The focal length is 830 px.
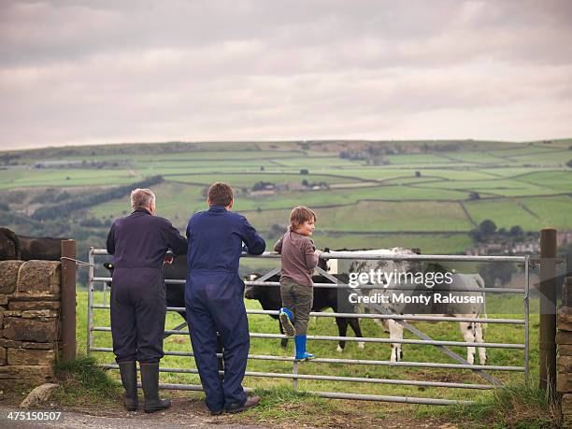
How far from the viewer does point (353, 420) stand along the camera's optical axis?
26.9ft

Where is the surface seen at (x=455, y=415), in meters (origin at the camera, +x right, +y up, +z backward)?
(1.67, -1.98, -8.18)

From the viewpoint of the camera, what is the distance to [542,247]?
808cm

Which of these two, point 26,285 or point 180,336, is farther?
point 180,336

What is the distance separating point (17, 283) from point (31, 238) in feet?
46.1

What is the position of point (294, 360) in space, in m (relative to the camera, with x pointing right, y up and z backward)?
(0.10, -1.57, -8.94)

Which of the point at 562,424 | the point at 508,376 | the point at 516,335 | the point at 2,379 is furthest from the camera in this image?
the point at 516,335

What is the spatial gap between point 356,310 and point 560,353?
4.89m

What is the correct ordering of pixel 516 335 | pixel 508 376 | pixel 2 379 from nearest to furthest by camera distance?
1. pixel 2 379
2. pixel 508 376
3. pixel 516 335

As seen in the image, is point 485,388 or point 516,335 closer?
point 485,388

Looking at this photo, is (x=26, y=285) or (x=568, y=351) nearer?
(x=568, y=351)

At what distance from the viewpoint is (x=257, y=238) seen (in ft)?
27.5

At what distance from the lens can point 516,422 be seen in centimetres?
763

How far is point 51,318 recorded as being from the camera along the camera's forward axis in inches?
356

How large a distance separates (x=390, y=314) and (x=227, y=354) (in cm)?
178

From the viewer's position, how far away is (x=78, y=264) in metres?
9.40

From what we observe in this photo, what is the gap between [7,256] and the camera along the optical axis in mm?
9953

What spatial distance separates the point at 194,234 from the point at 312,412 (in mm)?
2148

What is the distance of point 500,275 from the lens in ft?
32.7

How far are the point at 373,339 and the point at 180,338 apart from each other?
23.3 feet

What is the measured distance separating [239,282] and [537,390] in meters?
3.07

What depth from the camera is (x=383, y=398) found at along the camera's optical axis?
8555mm

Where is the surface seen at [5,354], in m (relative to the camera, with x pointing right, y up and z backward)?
(-3.07, -1.53, -9.06)
